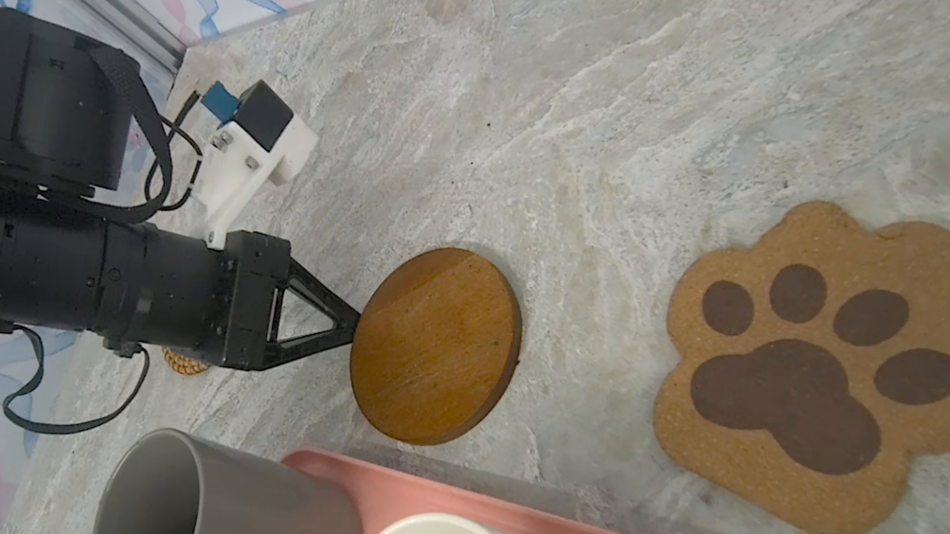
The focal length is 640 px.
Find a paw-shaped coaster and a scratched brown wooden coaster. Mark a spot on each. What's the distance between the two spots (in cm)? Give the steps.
Paw-shaped coaster: at (843, 369), depth ≈ 24.5 cm
Scratched brown wooden coaster: at (433, 357), depth ≈ 35.6 cm
Gap across the image ≈ 15.3 cm
Depth gap = 35.6 − 24.5 = 11.1 cm
Straight-line distance = √(gap across the image² + depth gap²) = √(15.3² + 11.1²) = 18.9 cm
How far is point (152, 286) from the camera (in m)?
0.31
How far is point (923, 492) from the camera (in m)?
0.23
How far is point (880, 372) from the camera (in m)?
0.24
